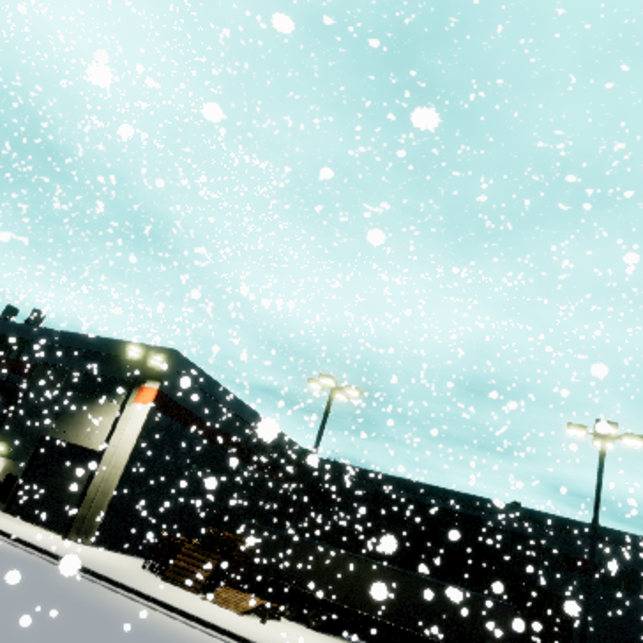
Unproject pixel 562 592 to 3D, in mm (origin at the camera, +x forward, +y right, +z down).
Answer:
(39047, 16233, 18531)

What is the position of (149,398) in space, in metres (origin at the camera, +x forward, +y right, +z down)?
(30.78, -9.54, 4.37)

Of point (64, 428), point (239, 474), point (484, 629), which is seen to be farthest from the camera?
point (239, 474)

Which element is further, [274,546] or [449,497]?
[449,497]

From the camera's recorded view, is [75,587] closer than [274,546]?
Yes

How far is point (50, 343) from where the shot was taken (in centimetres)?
3584

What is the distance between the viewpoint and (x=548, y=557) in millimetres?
40430

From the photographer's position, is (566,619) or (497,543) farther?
(497,543)

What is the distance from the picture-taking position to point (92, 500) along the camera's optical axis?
95.6 ft

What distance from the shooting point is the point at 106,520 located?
28497 millimetres

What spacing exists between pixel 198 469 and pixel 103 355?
919 cm

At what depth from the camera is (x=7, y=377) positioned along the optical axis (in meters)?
35.8

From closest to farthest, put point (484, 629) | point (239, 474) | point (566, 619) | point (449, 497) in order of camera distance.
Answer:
point (484, 629) → point (566, 619) → point (239, 474) → point (449, 497)

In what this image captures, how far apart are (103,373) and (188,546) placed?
12646 mm

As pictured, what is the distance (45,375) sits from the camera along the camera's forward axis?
115 ft

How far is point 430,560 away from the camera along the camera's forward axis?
3278cm

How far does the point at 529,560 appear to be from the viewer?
33.2 meters

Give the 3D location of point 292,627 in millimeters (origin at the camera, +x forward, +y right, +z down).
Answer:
(23657, -1269, 12914)

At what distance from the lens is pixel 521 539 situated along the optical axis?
33.8 meters

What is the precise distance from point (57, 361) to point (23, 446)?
5.45 m

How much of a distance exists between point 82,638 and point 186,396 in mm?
22130

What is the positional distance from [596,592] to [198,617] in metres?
31.4

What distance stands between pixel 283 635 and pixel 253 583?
46.7ft
